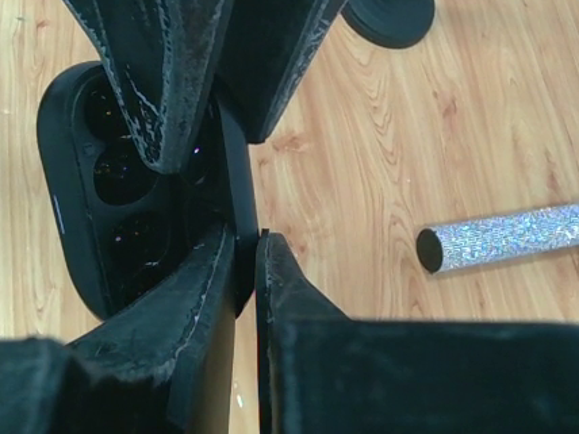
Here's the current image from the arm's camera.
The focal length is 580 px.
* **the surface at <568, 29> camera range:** 26.6 inches
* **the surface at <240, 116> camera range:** 5.2 inches
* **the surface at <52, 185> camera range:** 5.1 inches
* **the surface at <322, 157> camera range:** 19.9 inches
